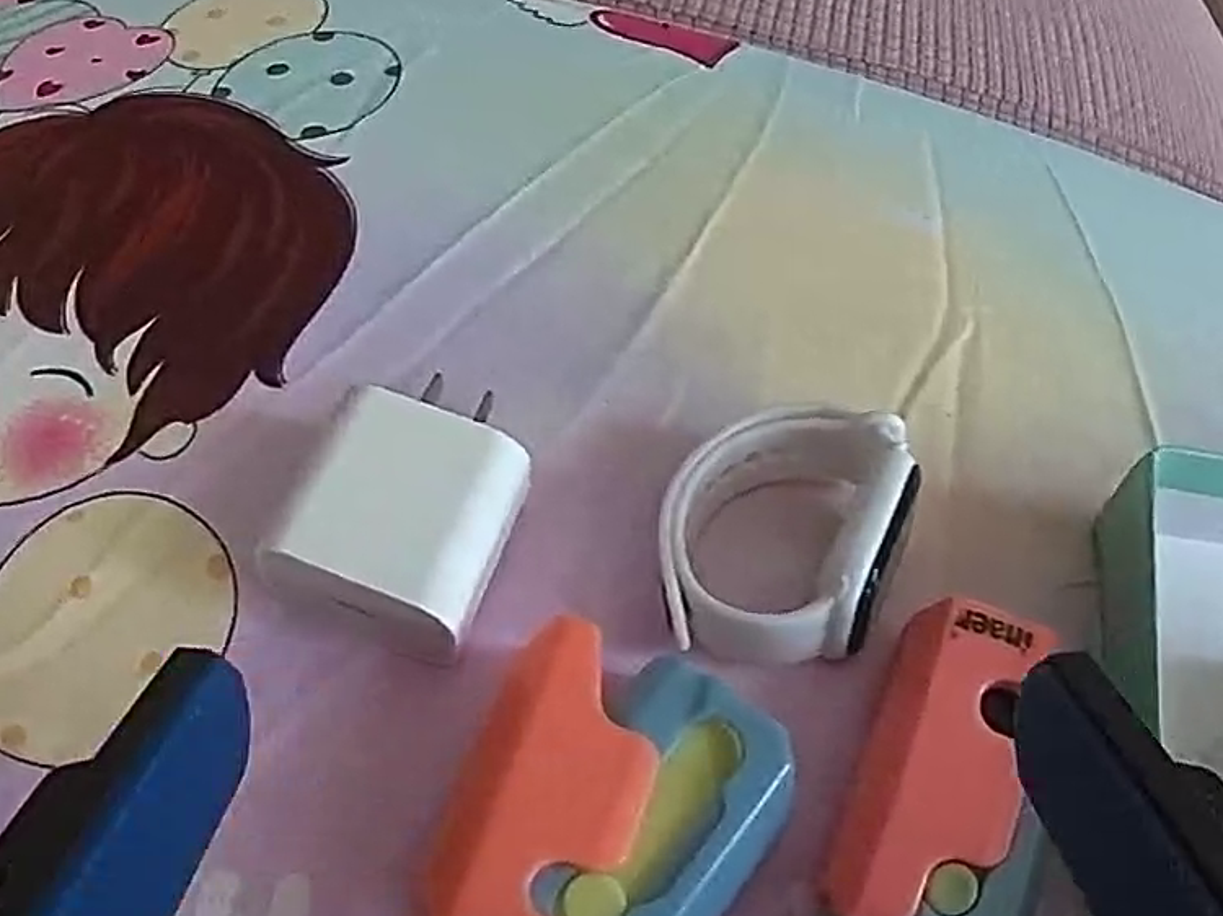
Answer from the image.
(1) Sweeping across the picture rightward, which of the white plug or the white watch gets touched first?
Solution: The white plug.
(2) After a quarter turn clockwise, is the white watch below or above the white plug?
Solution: Below.
